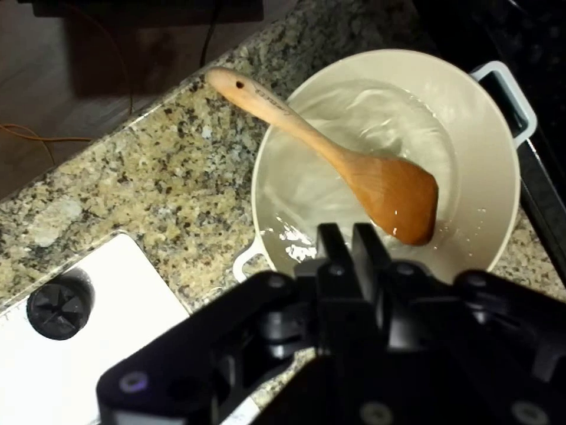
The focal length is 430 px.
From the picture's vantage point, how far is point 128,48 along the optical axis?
3.969ft

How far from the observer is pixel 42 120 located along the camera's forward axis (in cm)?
120.4

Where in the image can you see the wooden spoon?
(392,195)

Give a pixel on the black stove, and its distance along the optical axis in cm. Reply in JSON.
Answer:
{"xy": [559, 94], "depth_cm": 45.3}

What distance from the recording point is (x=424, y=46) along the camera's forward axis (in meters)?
0.480

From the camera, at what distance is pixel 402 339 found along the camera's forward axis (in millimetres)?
112

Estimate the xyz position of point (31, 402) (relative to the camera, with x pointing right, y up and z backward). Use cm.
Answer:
(-37.3, -28.2, -63.2)

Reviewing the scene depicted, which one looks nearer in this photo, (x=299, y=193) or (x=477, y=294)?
(x=477, y=294)

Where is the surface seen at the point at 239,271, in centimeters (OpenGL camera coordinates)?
(-3.8, -5.2, -37.8)

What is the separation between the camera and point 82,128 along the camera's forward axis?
122.2 centimetres

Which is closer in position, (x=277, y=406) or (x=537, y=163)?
(x=277, y=406)

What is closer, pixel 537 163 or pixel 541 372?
pixel 541 372

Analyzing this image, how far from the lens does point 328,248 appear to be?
151 mm

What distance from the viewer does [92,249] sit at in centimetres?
45.9

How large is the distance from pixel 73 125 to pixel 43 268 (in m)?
0.892

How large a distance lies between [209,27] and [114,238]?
3.120ft

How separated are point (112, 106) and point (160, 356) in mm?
1268

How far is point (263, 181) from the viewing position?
0.387 m

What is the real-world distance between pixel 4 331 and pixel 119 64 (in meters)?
0.845
